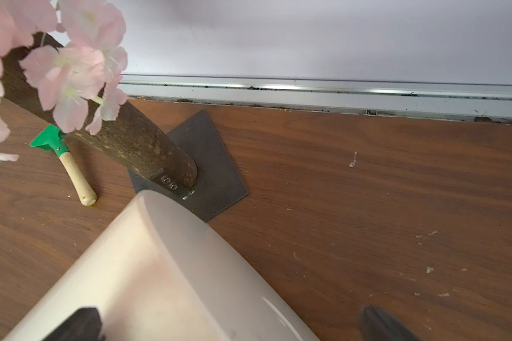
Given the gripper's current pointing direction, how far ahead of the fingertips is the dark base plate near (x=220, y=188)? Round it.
The dark base plate near (x=220, y=188) is 10 in ahead.
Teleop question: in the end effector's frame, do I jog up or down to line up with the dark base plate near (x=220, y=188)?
In the tool frame, the vertical direction toward the dark base plate near (x=220, y=188) is down.
